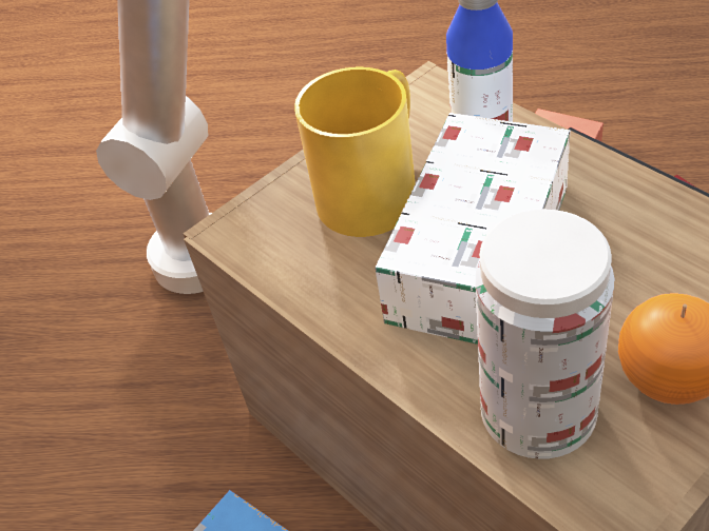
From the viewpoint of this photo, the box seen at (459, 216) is sixty-three centimetres away.
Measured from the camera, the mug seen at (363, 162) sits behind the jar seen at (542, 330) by nineteen centimetres.
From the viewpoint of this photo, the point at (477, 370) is sixty-two centimetres away.
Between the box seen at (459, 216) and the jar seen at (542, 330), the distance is eighteen centimetres.
